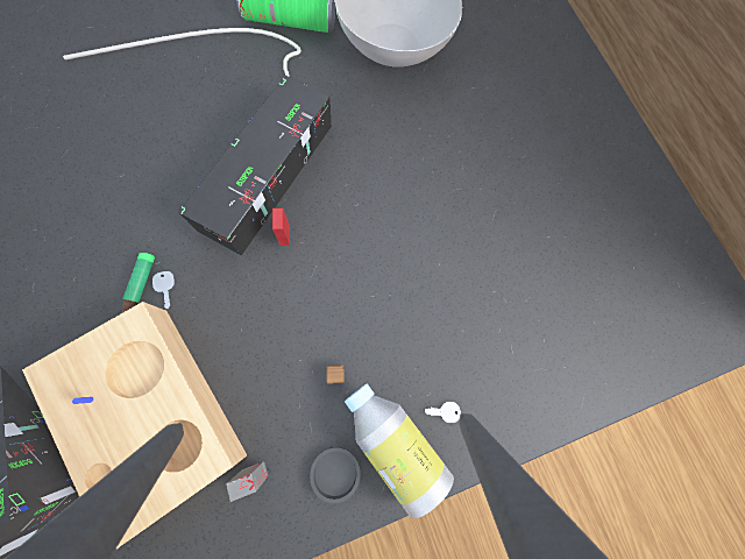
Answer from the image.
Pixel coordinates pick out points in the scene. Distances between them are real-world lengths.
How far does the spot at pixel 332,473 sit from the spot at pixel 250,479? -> around 9.0 cm
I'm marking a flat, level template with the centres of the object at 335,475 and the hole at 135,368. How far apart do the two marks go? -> around 22.4 cm
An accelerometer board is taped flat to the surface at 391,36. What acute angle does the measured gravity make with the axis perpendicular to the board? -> around 0 deg
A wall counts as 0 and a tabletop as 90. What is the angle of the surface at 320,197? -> around 90 deg
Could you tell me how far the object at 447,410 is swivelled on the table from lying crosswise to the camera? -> around 5 deg
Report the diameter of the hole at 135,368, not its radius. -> around 5.4 cm
